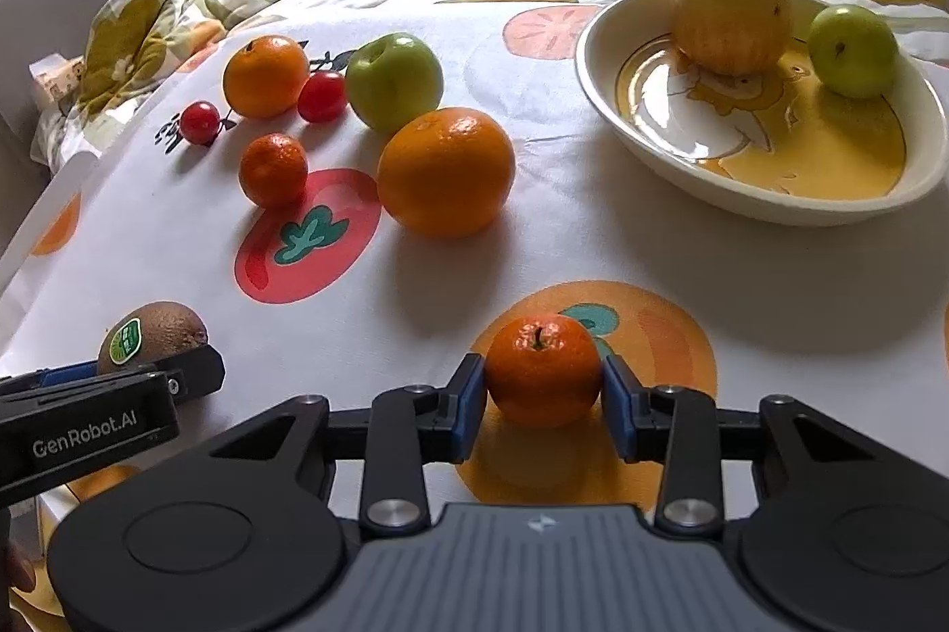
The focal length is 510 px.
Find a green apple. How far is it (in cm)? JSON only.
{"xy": [394, 82], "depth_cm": 23.3}
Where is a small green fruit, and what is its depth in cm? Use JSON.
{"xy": [852, 49], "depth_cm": 21.1}
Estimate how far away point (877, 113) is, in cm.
22.7
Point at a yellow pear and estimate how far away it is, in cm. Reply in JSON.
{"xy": [731, 13], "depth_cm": 22.3}
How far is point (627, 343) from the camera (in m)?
0.18
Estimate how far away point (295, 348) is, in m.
0.19
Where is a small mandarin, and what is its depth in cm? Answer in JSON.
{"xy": [543, 369], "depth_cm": 12.5}
